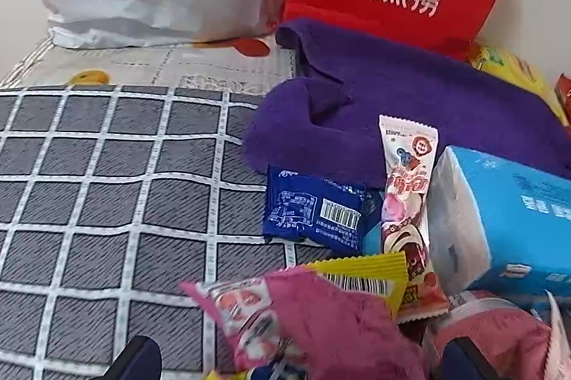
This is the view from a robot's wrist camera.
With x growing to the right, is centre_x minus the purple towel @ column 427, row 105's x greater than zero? no
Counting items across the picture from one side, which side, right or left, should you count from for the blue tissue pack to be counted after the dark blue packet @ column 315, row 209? left
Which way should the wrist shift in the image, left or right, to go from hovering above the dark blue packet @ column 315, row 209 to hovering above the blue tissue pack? right
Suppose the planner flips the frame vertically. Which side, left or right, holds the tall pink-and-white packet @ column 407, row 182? right
